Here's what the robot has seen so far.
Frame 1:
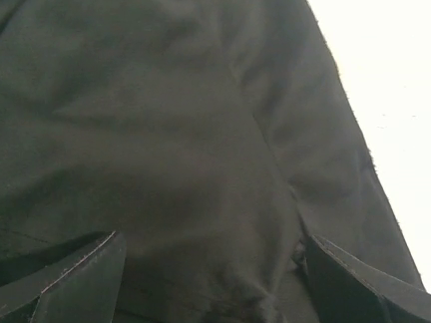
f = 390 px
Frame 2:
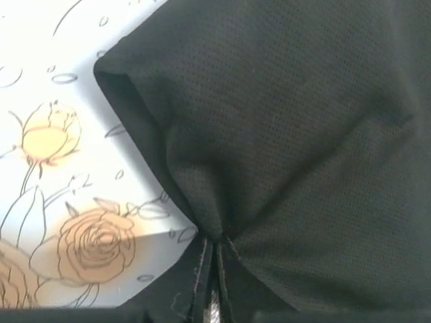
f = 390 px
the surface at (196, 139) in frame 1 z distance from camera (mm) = 185
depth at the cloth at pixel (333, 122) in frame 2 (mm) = 156
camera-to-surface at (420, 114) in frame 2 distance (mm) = 180
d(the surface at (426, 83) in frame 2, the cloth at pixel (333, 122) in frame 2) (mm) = 61
